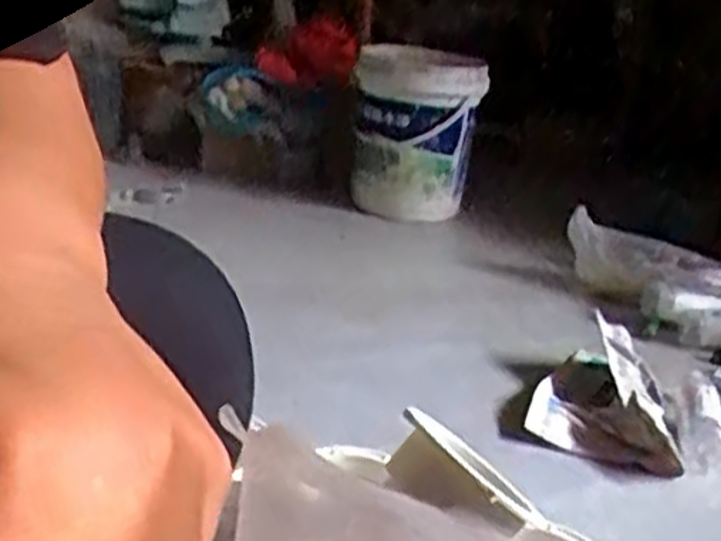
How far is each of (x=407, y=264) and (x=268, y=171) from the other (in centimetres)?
41.9

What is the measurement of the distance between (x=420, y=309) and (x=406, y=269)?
0.383 ft

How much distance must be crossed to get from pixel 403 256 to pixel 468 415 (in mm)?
418

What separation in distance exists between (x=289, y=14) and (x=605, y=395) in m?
1.294

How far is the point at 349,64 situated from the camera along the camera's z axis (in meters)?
2.095

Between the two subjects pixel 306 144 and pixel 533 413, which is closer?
pixel 533 413

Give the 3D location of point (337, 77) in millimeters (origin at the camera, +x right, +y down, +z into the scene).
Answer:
(-50, -427, 2127)

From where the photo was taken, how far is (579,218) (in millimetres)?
1692

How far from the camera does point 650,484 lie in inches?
49.72

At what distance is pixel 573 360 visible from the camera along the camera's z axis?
1430 mm

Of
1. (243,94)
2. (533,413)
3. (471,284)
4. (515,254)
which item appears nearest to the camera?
(533,413)

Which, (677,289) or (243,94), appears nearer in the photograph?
(677,289)

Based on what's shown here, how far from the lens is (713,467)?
1.181m

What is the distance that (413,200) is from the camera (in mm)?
1879

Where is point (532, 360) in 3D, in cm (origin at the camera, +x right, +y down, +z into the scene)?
(25.6, 13.5, 143.2)

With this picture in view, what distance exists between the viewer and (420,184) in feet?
6.164

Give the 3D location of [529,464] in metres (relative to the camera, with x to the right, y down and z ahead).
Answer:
(0.251, 0.288, 1.425)

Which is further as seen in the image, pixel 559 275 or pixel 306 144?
pixel 306 144

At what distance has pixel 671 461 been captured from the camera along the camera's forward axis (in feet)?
4.041

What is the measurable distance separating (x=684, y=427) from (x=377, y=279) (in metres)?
0.727

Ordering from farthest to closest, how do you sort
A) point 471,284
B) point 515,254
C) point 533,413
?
point 515,254 > point 471,284 > point 533,413

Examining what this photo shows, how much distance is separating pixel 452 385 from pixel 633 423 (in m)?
0.352

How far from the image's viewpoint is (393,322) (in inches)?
68.46
